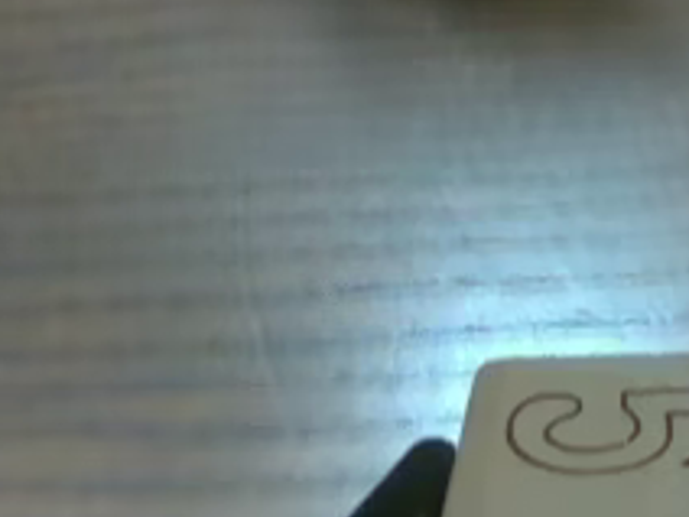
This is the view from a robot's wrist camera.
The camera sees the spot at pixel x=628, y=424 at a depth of 8.8 cm.
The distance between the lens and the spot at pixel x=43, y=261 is 18.3 cm.
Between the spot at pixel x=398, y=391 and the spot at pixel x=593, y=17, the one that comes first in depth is the spot at pixel x=593, y=17.
